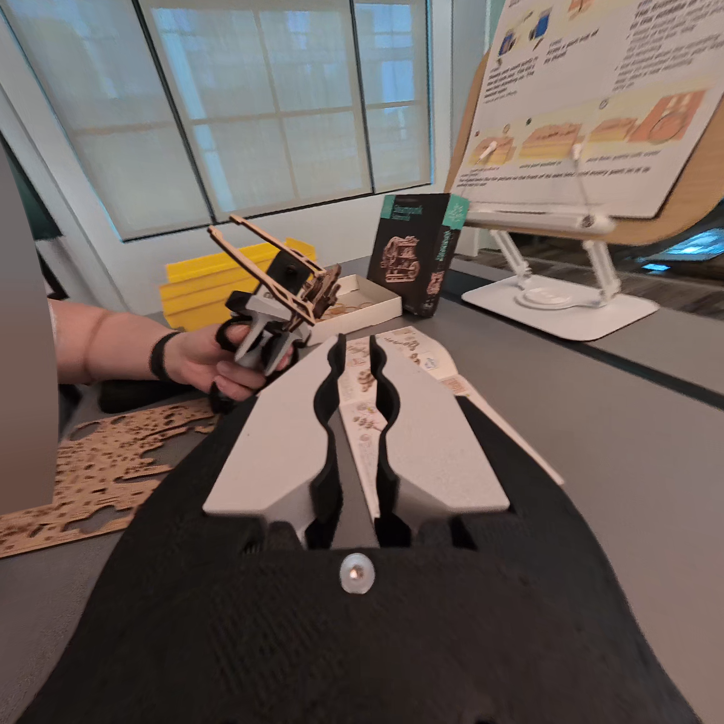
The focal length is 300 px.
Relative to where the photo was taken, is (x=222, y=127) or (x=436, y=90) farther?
(x=436, y=90)

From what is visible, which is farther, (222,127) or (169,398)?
(222,127)

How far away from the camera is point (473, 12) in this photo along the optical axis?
250.2cm

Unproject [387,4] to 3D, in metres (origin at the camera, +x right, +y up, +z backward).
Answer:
(0.208, 2.964, -2.517)

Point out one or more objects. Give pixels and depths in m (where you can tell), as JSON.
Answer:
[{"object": "punched wooden sheet", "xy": [90, 470], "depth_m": 0.301}, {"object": "yellow bin", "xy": [203, 290], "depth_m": 0.532}, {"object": "instruction booklet", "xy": [427, 360]}]

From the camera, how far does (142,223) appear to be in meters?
2.42

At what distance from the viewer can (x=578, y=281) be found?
231.3 centimetres

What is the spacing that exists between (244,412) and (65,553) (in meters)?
0.27

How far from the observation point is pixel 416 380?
10.2 cm

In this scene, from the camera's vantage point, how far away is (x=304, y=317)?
0.639 ft

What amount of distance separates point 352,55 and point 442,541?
3.62 metres

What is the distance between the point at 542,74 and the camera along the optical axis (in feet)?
1.16

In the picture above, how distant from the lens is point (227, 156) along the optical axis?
2.48m

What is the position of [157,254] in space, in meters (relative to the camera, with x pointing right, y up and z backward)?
(-1.673, 0.881, -2.485)

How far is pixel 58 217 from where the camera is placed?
6.856 feet

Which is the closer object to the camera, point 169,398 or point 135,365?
point 135,365

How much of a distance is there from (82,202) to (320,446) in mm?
3118

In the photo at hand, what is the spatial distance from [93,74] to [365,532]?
3231 mm
